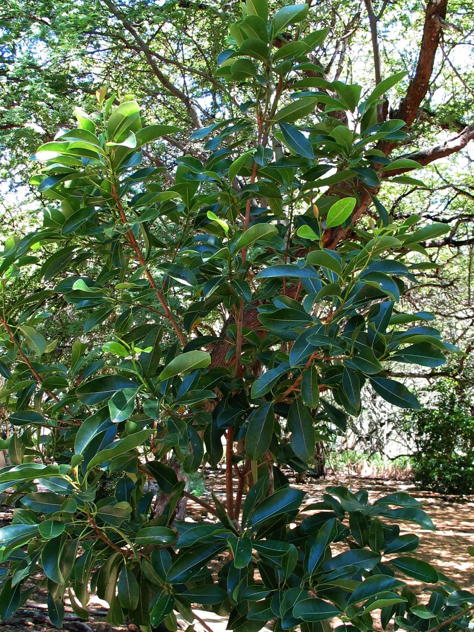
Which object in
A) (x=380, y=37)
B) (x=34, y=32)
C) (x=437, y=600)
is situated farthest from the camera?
(x=380, y=37)

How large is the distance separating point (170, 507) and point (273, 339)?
1.75ft

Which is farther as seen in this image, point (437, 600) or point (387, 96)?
point (387, 96)

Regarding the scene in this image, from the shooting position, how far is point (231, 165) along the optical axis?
52.5 inches

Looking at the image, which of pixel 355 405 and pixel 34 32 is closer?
pixel 355 405

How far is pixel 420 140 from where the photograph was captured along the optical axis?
19.6 ft

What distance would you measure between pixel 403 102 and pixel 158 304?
290 centimetres

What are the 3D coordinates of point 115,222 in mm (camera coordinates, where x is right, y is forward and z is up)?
(-292, 1370, 225)

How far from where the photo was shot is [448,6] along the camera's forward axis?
5.78 metres

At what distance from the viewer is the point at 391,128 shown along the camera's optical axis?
145cm

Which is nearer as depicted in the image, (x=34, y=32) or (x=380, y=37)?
(x=34, y=32)

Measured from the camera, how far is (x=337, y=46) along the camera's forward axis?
17.4ft

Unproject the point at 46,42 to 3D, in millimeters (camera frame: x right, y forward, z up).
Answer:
(-1469, 4416, 2101)

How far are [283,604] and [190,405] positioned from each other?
1.85 ft

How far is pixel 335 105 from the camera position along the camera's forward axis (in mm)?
1463

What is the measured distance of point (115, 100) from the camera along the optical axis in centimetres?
573

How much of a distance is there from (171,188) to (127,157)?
0.19 m

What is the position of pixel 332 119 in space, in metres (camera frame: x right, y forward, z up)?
(0.27, 1.64, 0.56)

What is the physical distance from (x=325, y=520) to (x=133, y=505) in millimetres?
498

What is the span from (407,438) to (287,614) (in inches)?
405

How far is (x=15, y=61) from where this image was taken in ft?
14.9

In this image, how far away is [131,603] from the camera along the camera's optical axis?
4.20 feet

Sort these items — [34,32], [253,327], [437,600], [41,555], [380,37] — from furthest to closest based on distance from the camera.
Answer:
1. [380,37]
2. [34,32]
3. [253,327]
4. [437,600]
5. [41,555]
